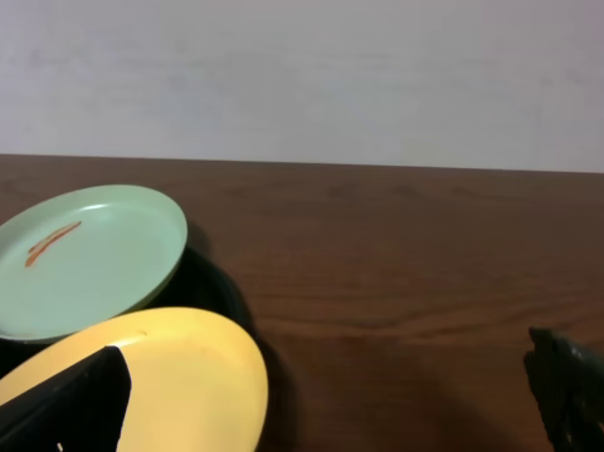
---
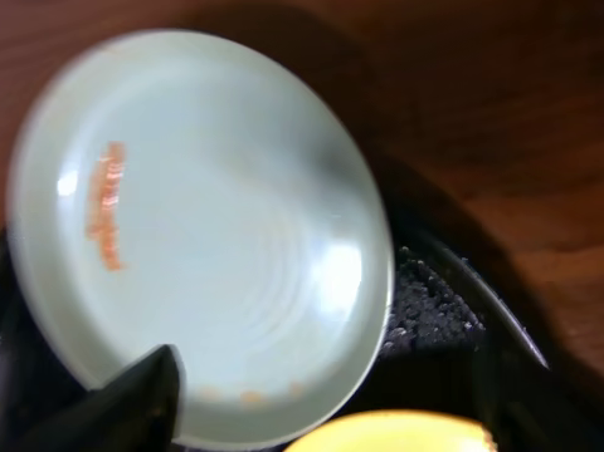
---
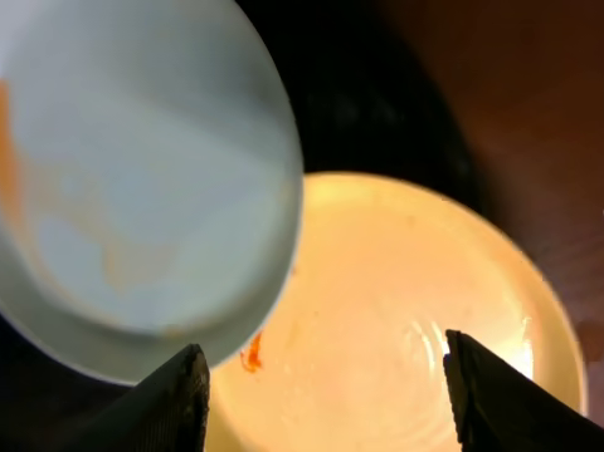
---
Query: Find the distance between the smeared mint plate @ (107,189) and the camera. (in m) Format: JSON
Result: {"result_m": 0.206}
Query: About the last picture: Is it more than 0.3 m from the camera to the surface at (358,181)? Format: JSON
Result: {"result": false}
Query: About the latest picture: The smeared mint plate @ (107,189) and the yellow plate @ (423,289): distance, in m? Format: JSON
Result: {"result_m": 0.162}
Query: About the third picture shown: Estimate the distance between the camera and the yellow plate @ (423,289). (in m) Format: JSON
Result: {"result_m": 0.191}
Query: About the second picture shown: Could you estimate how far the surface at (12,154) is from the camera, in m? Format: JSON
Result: {"result_m": 0.256}
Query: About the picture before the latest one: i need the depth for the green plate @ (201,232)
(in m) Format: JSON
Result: {"result_m": 0.193}
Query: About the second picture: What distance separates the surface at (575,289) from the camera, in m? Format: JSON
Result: {"result_m": 0.160}
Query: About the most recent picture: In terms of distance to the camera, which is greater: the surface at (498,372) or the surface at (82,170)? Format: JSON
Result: {"result": "surface at (82,170)"}
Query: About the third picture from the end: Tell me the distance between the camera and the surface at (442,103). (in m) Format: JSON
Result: {"result_m": 0.559}
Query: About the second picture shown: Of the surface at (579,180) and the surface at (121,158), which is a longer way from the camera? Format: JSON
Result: {"result": "surface at (121,158)"}
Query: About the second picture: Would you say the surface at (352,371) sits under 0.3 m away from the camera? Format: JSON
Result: {"result": true}
